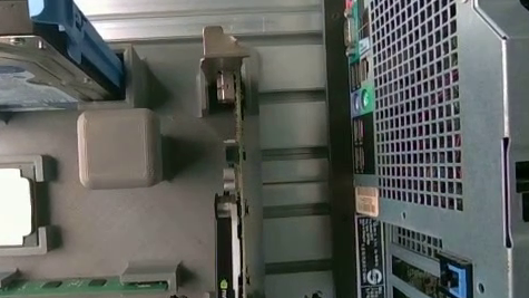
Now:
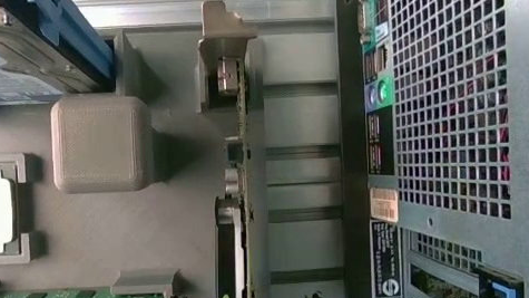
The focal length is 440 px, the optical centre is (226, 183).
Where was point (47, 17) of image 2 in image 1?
[73, 41]
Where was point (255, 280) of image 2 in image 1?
[250, 268]
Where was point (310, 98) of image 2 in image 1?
[301, 104]
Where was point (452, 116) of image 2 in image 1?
[420, 123]
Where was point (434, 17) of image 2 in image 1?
[406, 36]
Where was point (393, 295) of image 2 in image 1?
[377, 283]
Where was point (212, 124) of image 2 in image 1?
[211, 128]
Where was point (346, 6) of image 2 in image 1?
[334, 20]
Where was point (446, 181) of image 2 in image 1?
[415, 179]
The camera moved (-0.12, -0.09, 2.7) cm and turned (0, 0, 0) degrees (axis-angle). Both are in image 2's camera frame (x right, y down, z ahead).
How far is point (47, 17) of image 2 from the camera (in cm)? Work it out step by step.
Match in image 1: (73, 41)
Lens distortion: small
Corrected for the turn = (73, 41) rotated by (0, 0, 0) degrees = (73, 41)
Parallax in x = 73 - 47 = 26 px
Pixels from centre = 73 - 226 = -153 px
Depth = (focal length · move right - pixels from centre · move ahead) / parallax = (440 · (-0.12) - (-153) · 2.7) / 26 = (-52.8 - (-413.1)) / 26 = 360.3 / 26 = 13.9 cm
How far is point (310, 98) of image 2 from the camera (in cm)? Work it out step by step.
Match in image 1: (301, 104)
Lens distortion: small
Corrected for the turn = (301, 104) rotated by (0, 0, 0) degrees = (301, 104)
Parallax in x = 301 - 310 = -9 px, too small to triangulate
Depth by eye ≈ 28.0 cm
